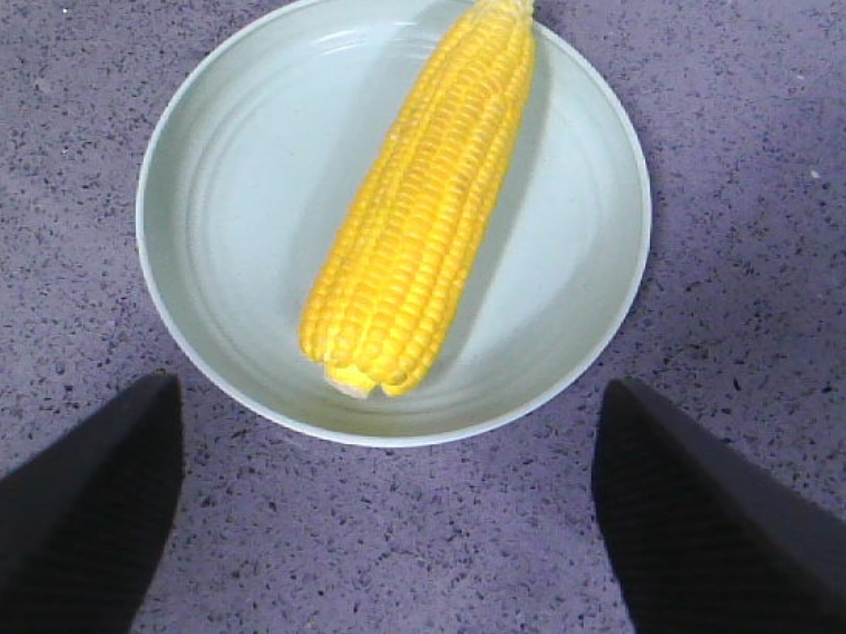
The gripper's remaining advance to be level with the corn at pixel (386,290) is 13.0 centimetres.
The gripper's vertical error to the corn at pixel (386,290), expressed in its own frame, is 3.6 centimetres down.
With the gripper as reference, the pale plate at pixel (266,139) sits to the left.
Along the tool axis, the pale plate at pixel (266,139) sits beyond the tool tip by 21.7 centimetres.
